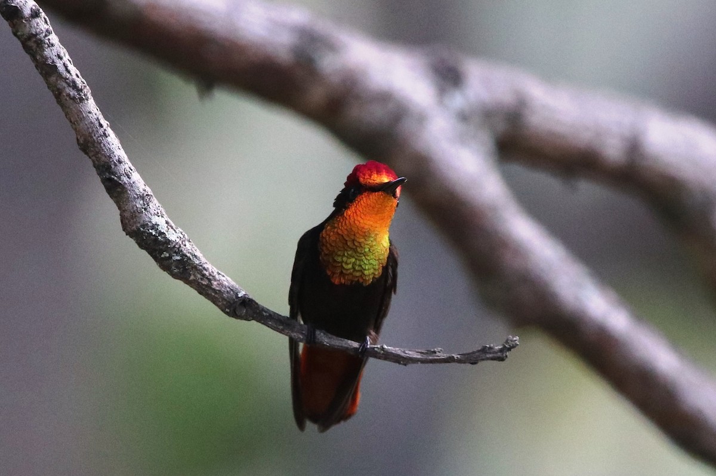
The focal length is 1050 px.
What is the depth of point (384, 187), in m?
0.245
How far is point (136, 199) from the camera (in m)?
0.263
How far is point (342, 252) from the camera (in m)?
0.276
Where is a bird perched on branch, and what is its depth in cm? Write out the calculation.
Location: (342, 294)
Opposite edges: (318, 429), (372, 160)
Size in the image = √((372 − 318)² + (429 − 160)²) = 274 px
Actual size ≈ 7.5 cm
Distance from the camera = focal length × actual size ÷ size in the image = 1050 × 7.5 ÷ 274 = 28.7 cm
